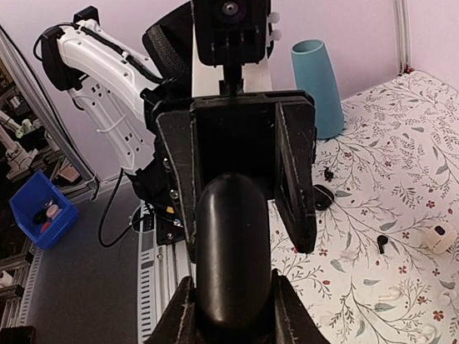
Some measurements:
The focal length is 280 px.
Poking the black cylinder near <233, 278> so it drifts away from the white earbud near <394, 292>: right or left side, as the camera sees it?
right
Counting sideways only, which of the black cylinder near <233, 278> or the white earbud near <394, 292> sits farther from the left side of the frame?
the white earbud
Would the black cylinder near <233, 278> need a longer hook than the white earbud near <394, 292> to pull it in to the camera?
no
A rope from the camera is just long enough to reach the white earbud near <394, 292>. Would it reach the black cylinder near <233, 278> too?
yes
